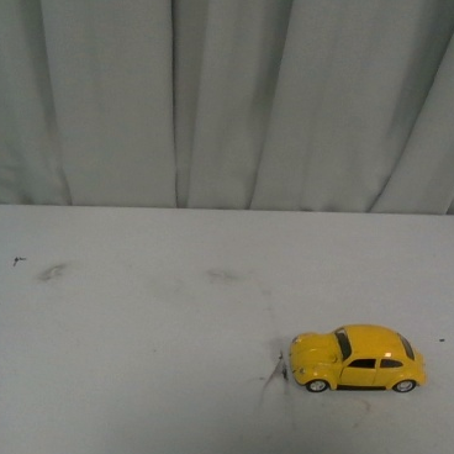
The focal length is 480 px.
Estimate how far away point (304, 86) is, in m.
0.471
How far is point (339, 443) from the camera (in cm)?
35.6
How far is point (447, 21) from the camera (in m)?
0.444
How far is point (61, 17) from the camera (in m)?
0.429
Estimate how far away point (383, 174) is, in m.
0.548
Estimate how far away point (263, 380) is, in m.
0.396
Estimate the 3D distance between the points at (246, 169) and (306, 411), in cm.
27.5
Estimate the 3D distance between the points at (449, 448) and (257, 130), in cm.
33.4
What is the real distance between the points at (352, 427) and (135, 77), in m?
0.360
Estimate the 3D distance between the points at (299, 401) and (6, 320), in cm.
27.3
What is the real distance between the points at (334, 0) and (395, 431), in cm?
35.4
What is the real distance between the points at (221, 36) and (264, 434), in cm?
34.1
